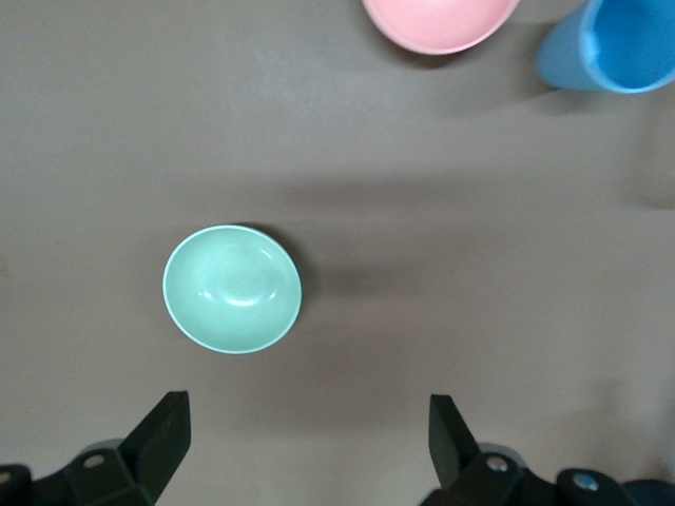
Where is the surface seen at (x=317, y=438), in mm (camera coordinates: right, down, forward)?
(-28, 232, 515)

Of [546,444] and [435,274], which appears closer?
[435,274]

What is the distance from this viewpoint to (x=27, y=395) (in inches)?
19.69

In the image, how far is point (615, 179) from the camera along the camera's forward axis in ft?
1.369

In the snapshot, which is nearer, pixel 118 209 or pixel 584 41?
pixel 584 41

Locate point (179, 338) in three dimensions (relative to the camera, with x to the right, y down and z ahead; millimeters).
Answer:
(-188, 99, 478)

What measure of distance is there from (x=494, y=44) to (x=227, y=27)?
0.825 feet

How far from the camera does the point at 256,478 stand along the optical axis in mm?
535

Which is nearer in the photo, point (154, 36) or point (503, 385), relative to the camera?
point (154, 36)

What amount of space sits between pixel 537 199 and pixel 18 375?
2.082 ft

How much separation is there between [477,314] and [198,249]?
1.026 ft

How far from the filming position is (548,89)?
1.288 feet

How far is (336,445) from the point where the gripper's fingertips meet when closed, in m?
0.399

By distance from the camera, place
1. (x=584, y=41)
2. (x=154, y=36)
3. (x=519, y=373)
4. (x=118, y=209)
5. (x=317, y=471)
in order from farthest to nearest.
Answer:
(x=317, y=471) → (x=519, y=373) → (x=118, y=209) → (x=154, y=36) → (x=584, y=41)

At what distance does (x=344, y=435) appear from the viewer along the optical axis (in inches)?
20.21

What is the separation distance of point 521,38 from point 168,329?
481 mm

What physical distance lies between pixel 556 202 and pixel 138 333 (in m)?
0.487

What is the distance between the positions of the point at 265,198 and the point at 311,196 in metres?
0.049

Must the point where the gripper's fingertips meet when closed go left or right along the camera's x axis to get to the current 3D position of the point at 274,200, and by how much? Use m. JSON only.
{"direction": "left", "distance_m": 0.058}

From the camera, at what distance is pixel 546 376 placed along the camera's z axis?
0.485m

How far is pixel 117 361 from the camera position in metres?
0.486

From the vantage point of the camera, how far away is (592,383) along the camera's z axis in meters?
0.488

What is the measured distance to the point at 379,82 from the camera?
0.393m

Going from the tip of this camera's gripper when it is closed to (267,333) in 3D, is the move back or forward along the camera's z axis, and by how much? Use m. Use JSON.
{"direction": "forward", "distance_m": 0.269}

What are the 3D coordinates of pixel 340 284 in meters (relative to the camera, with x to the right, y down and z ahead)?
(0.000, 0.033, 0.454)

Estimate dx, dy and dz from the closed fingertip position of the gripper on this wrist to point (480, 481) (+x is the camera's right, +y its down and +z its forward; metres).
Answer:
(0.045, -0.005, -0.066)

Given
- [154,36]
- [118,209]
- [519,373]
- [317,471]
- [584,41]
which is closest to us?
[584,41]
